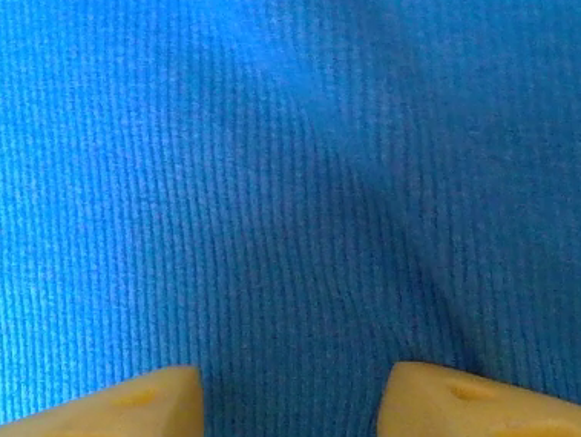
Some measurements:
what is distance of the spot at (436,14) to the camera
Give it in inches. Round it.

3in

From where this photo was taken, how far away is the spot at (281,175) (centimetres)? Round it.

9cm

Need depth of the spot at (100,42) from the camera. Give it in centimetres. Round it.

9cm

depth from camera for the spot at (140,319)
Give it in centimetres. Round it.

10cm

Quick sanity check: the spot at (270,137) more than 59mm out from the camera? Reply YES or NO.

YES

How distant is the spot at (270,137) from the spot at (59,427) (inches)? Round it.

2in

